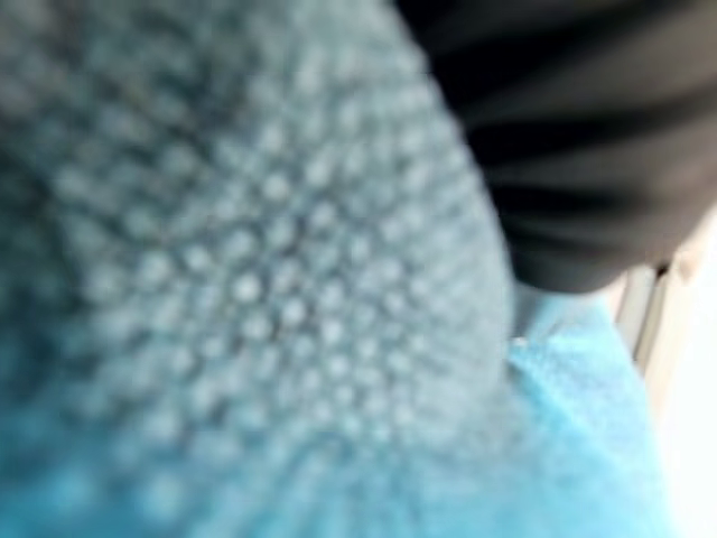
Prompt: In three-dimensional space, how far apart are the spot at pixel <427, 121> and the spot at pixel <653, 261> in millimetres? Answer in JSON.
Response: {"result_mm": 54}

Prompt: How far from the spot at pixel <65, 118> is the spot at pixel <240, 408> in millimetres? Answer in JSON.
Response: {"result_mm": 46}

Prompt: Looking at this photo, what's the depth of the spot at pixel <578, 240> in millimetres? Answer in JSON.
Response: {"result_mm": 61}

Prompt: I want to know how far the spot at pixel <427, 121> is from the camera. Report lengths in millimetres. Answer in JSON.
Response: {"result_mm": 45}

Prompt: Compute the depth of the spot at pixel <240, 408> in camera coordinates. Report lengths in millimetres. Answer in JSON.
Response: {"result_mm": 41}

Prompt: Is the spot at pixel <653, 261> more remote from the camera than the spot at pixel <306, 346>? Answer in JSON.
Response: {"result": true}

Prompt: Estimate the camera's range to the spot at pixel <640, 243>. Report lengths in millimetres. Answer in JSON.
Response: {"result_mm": 60}

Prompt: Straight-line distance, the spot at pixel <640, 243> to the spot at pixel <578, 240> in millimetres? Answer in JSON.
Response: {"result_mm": 10}

